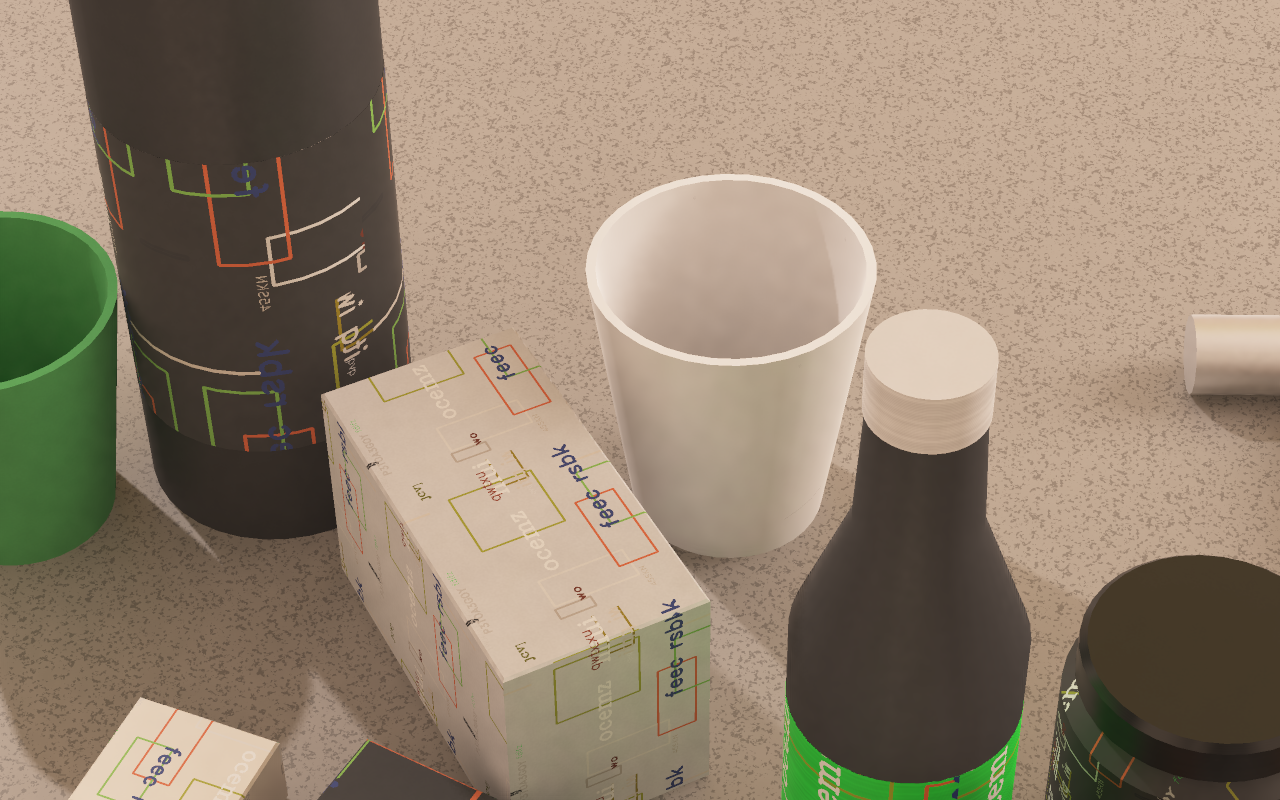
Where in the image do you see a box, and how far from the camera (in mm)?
(519, 579), 804 mm

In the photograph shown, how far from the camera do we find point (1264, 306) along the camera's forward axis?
999mm

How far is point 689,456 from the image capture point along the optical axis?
87.7 cm

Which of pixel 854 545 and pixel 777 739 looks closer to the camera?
pixel 854 545

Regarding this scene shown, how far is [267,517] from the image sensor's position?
36.09 inches

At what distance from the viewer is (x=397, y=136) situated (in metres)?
1.073

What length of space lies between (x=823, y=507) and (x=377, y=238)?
174 mm

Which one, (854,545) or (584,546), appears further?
(584,546)

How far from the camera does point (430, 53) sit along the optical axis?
1.109 meters

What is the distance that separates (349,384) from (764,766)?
17.5 cm

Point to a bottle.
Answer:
[911,592]

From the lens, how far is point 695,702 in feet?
2.706

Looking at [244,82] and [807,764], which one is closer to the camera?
[807,764]

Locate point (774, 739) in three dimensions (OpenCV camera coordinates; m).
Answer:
(0.040, 0.102, 0.862)

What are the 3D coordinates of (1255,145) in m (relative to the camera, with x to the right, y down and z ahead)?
(0.228, -0.094, 1.063)

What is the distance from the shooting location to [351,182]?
33.18 inches

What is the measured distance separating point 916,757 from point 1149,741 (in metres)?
0.072

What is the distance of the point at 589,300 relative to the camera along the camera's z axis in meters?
1.005

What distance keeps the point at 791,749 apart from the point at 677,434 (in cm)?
16.6
